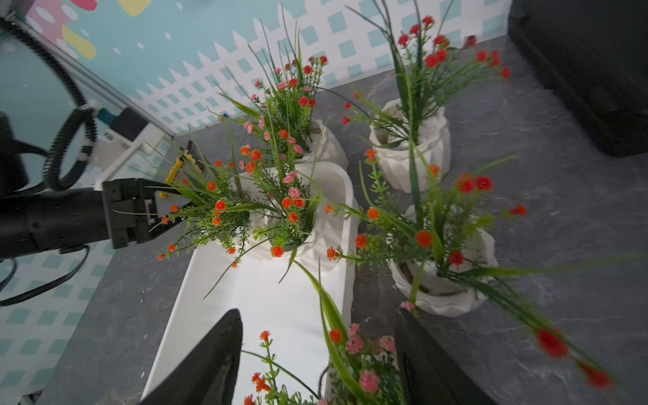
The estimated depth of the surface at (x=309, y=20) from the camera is 16.6 inches.
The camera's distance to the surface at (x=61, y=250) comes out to 9.0 inches.
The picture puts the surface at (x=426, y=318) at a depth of 9.8 inches.
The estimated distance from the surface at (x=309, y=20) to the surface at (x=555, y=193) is 17.5 inches.
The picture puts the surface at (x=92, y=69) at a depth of 24.7 inches.
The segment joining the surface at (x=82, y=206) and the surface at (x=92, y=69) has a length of 26.8 inches.
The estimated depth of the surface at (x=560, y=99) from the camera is 10.8 inches.
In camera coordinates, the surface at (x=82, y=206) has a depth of 8.8 inches.
